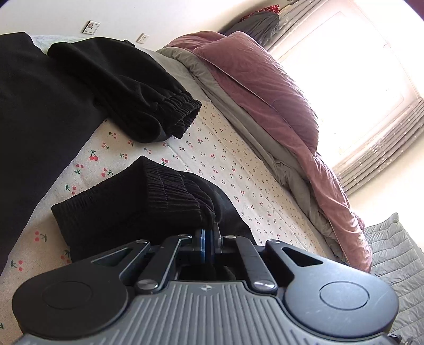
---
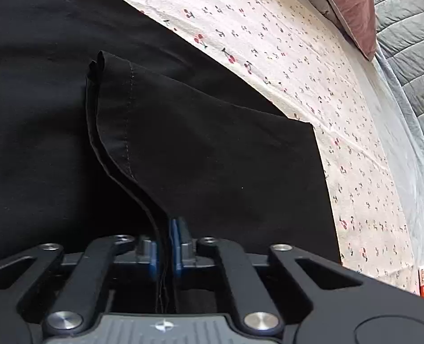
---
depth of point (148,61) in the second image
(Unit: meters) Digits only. 0.199
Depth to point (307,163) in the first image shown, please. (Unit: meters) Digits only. 0.687
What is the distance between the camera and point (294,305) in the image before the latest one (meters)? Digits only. 0.048
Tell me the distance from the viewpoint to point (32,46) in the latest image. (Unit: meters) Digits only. 0.142
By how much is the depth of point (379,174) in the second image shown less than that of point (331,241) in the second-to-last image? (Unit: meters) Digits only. 0.260
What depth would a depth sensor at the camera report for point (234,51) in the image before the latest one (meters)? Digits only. 0.652
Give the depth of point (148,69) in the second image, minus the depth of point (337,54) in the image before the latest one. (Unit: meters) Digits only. -1.458
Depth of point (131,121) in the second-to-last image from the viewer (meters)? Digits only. 0.277
